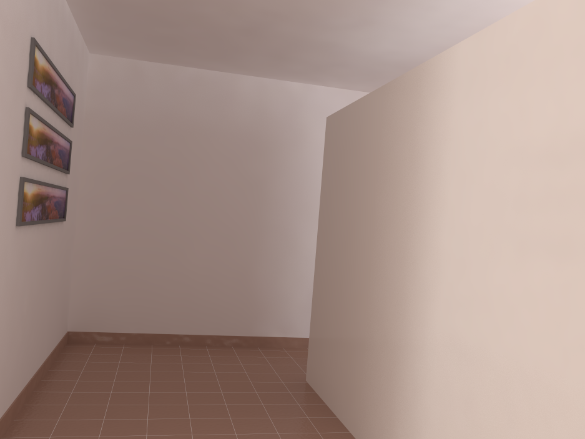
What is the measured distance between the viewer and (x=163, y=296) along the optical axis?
16.3 ft

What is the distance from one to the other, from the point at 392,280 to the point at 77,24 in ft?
9.74

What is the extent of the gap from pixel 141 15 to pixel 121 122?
1.30m

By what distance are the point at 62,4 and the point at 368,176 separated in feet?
7.18

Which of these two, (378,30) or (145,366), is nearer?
(378,30)

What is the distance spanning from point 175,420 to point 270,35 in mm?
2628

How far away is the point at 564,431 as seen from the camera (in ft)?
5.16

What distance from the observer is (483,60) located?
213cm

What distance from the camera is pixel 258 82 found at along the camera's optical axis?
202 inches

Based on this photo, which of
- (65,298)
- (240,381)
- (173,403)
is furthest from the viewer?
(65,298)

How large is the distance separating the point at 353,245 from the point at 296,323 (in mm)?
2040

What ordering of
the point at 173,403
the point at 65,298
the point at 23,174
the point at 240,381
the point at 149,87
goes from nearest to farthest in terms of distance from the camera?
the point at 23,174 < the point at 173,403 < the point at 240,381 < the point at 65,298 < the point at 149,87

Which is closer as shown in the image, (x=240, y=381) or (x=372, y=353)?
(x=372, y=353)

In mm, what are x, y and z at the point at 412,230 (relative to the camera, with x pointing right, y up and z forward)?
(570, -50, 2616)

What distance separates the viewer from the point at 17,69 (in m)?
2.59

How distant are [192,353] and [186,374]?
64cm

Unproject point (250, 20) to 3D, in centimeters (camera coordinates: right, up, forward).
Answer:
(-28, 132, 368)

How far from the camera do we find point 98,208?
4817mm

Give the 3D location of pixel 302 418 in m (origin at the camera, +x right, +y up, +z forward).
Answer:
(0.06, -1.21, 3.37)

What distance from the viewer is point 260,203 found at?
5141 millimetres

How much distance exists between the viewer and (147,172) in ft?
16.1

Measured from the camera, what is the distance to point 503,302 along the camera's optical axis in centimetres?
189
